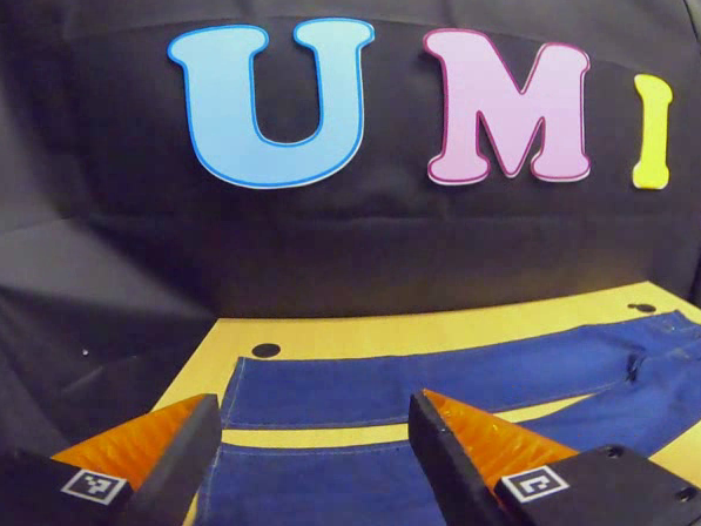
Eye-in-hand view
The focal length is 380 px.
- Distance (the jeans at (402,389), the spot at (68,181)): 75.2 cm
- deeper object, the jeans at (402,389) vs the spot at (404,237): The spot at (404,237)
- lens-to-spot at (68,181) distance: 57.1 cm
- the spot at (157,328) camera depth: 74.9 cm
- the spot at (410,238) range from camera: 71.5 cm
